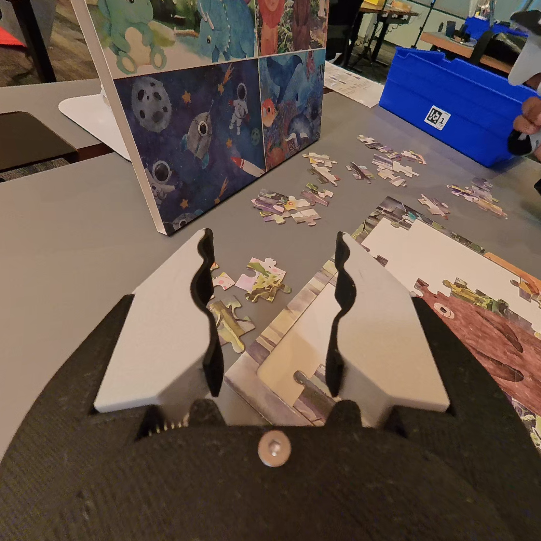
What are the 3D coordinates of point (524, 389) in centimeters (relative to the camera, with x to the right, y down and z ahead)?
(19.1, 8.9, 20.4)

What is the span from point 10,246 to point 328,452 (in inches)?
9.80

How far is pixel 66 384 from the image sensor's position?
2.64 inches

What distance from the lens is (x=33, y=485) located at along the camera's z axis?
0.169 ft

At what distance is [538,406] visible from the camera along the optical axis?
197mm

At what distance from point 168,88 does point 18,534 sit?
0.724 feet

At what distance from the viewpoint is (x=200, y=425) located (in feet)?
0.192

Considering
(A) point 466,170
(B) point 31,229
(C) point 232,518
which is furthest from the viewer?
(A) point 466,170

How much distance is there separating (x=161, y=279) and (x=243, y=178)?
0.707 ft

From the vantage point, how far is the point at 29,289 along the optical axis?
0.600 ft

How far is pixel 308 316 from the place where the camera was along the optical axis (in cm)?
21.0

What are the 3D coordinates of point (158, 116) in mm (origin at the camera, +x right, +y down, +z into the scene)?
(-76, -106, 188)

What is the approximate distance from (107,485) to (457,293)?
0.293m

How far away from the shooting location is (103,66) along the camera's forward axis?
15.4 centimetres

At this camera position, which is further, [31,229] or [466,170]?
[466,170]

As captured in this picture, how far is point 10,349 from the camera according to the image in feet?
0.524

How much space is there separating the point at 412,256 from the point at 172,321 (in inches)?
10.46

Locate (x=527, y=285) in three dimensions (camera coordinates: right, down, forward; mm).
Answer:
(276, 15, 286)

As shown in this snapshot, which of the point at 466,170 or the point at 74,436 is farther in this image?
the point at 466,170

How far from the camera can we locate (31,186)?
0.784 ft

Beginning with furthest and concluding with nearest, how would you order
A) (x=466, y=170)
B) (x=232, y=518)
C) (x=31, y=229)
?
1. (x=466, y=170)
2. (x=31, y=229)
3. (x=232, y=518)

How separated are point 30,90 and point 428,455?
501 millimetres
